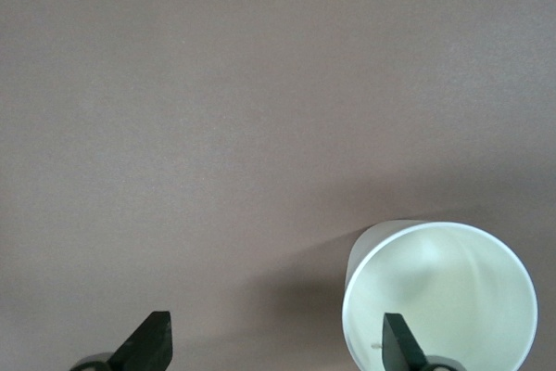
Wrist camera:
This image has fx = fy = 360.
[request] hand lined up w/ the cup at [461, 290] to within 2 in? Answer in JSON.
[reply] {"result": false}
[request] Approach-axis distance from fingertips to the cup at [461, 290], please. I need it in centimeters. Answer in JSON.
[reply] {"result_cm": 3.9}
